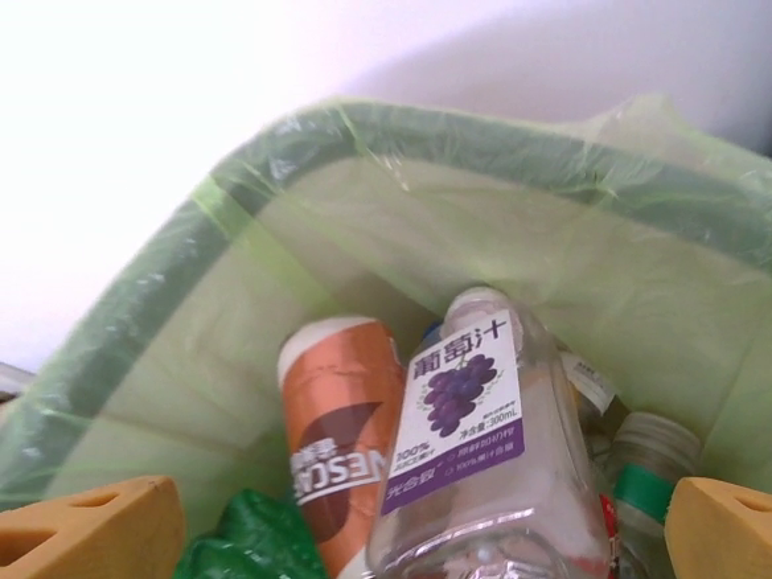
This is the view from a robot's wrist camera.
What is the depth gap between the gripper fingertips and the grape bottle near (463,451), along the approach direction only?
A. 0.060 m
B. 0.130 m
A
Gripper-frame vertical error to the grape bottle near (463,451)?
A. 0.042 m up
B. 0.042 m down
B
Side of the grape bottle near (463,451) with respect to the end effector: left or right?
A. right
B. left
A
